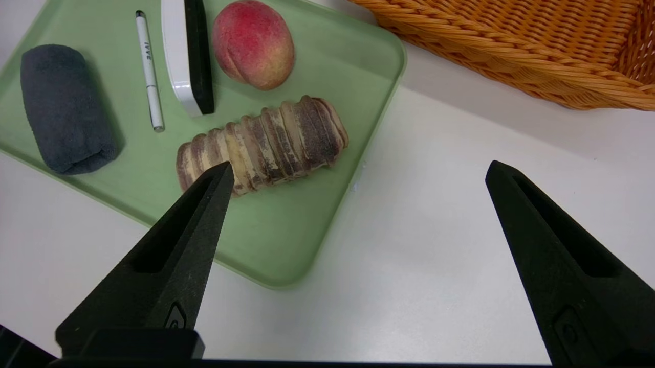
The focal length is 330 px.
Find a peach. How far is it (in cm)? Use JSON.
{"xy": [251, 35], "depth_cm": 26.7}
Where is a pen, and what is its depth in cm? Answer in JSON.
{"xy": [142, 26], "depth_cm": 34.8}
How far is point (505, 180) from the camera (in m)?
0.11
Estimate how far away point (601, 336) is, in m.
0.06
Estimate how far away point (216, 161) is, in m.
0.27
